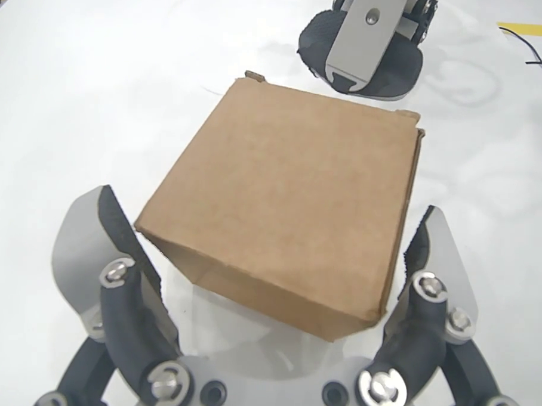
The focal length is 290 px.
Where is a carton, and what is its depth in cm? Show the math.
Pixel: (288, 197)
Endpoints: (165, 178), (401, 234)
Size in pixels = sqrt((401 - 165)**2 + (234 - 178)**2) = 243 px
Actual size ~ 8.2 cm
Depth = focal length * actual size / size in pixels = 290 * 8.2 / 243 = 9.8 cm
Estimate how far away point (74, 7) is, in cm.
32.1
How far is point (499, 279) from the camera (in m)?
0.162
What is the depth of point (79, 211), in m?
0.089
